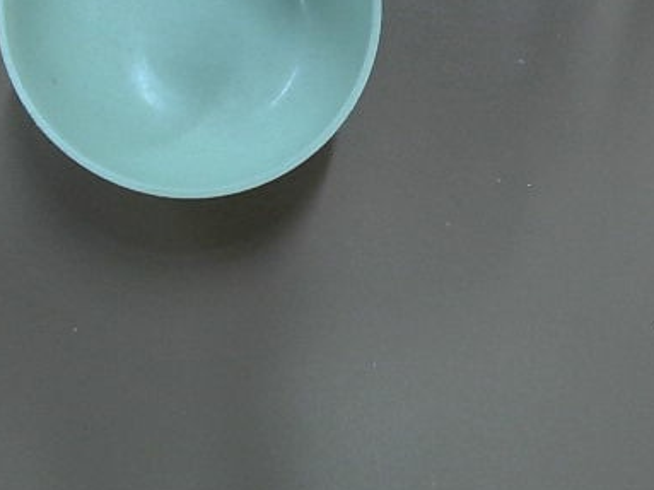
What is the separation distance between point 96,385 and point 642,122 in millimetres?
258

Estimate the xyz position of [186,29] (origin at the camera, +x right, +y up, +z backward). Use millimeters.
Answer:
(-58, 89, -325)

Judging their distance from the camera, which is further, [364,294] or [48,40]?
[364,294]

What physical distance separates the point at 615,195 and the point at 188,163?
0.591ft

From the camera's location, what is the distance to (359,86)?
27.8 cm

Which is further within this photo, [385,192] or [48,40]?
[385,192]

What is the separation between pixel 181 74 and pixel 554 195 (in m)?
0.17

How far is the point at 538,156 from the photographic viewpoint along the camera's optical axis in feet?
1.10

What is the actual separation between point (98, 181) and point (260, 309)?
0.09 meters

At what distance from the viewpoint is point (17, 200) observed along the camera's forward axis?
33.2 cm

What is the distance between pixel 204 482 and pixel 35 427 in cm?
7.5

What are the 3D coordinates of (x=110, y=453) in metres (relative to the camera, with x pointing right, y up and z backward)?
(-0.091, -0.088, -0.339)

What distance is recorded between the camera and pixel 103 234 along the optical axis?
334mm

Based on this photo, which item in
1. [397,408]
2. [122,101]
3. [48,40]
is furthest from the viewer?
[397,408]

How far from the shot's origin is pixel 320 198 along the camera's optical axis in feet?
1.10

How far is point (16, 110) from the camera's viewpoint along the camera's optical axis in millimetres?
330

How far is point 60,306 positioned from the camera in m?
0.34

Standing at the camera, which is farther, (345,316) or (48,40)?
(345,316)

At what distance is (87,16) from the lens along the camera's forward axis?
31.3 centimetres

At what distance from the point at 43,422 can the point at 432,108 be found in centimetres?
21.1

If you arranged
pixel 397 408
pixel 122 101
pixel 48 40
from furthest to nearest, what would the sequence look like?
pixel 397 408 → pixel 122 101 → pixel 48 40

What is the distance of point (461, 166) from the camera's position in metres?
0.34

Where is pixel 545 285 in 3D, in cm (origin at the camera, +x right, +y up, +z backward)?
(9.3, -1.7, -33.8)
